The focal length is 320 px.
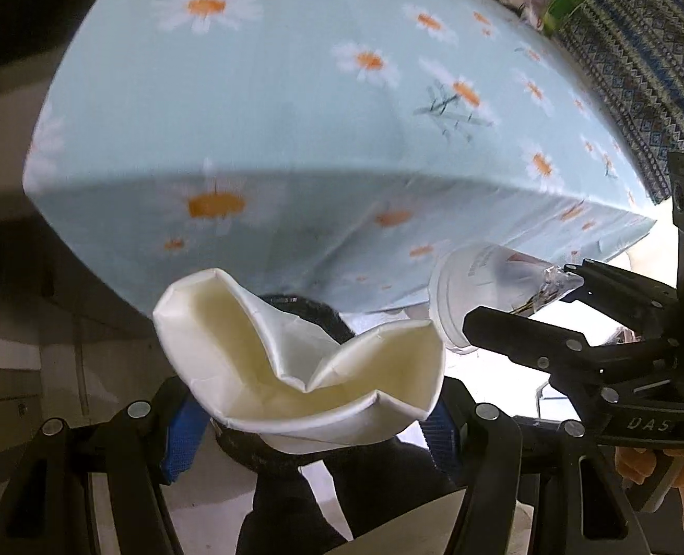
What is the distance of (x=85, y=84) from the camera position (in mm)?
87

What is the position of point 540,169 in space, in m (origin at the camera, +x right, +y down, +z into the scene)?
(0.144, -0.075, 0.190)

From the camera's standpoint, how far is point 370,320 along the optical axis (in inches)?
43.62

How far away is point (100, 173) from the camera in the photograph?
0.284 feet

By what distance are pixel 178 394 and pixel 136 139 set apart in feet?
0.300

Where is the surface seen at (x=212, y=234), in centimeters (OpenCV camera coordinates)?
(-6.9, -2.3, 16.1)

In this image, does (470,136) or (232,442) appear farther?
(232,442)

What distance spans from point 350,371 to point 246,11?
194 millimetres

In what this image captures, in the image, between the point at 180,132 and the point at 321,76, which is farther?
the point at 321,76

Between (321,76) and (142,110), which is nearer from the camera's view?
(142,110)

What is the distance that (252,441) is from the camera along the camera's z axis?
39.4 cm

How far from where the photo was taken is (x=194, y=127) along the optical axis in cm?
10.4

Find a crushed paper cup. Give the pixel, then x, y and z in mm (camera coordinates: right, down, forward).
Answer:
[299,361], at (-11, 22, 82)

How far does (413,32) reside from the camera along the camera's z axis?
0.187 meters

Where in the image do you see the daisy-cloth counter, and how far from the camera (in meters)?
[294,90], 0.126 meters

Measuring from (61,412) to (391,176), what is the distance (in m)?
1.048

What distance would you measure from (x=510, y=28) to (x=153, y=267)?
54.8 cm

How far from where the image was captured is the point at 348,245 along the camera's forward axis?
0.231 m

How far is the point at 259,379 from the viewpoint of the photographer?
3.16 inches
